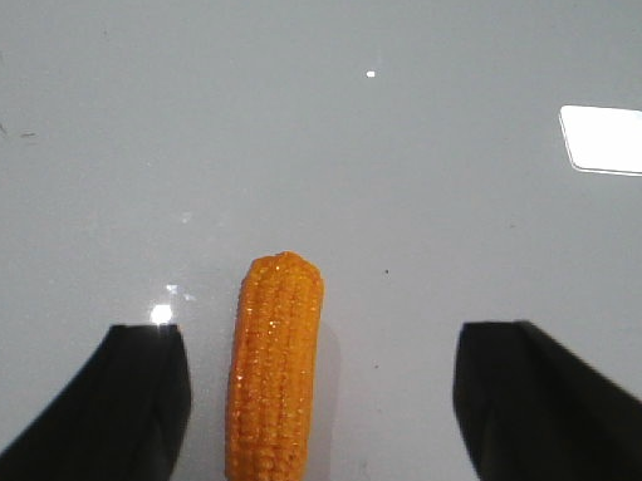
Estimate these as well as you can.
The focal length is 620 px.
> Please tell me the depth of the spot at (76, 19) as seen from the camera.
536 mm
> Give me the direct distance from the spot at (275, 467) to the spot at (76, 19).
437 mm
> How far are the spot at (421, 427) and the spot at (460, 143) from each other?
219 mm
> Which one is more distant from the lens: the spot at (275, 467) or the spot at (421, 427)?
the spot at (421, 427)
